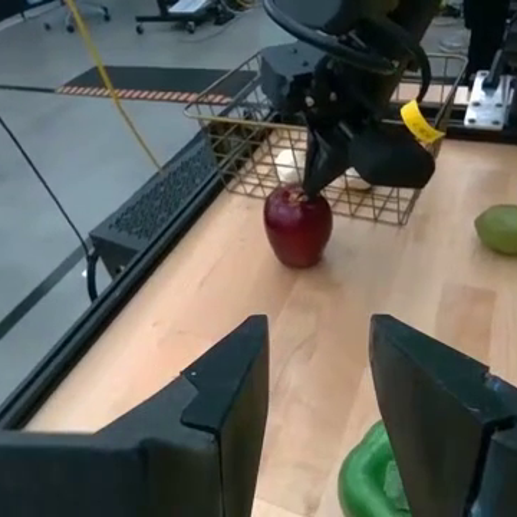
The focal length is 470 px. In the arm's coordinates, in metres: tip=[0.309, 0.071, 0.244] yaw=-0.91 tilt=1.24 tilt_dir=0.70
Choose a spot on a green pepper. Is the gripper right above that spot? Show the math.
Green pepper: at (368, 474)
Spot straight below the gripper: below the picture
Error right in the picture ~ 0.021 m
Error up in the picture ~ 0.055 m
Picture right, in the arm's axes = (cos(yaw), sin(yaw)) = (cos(-0.91), sin(-0.91)) = (0.614, -0.790)
Picture up, in the arm's axes = (-sin(yaw), cos(yaw)) = (0.790, 0.614)
Move = error right * picture right + error up * picture up = 0.021 * (0.614, -0.790) + 0.055 * (0.790, 0.614) = (0.056, 0.017) m
New position = tip + move = (0.309, 0.071) + (0.056, 0.017) = (0.365, 0.088) m
Distance to move = sqrt(0.056**2 + 0.017**2) = 0.059 m
Lined up (within 0.02 m)? 0.059 >= 0.02, so no
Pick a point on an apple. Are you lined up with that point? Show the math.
Apple: at (297, 229)
Spot straight below the gripper: below the picture
Error right in the picture ~ -0.012 m
Error up in the picture ~ 0.298 m
Picture right, in the arm's axes = (cos(yaw), sin(yaw)) = (cos(-0.91), sin(-0.91)) = (0.614, -0.790)
Picture up, in the arm's axes = (-sin(yaw), cos(yaw)) = (0.790, 0.614)
Move = error right * picture right + error up * picture up = -0.012 * (0.614, -0.790) + 0.298 * (0.790, 0.614) = (0.228, 0.192) m
New position = tip + move = (0.309, 0.071) + (0.228, 0.192) = (0.537, 0.263) m
Distance to move = sqrt(0.228**2 + 0.192**2) = 0.298 m
Lined up (within 0.02 m)? 0.298 >= 0.02, so no
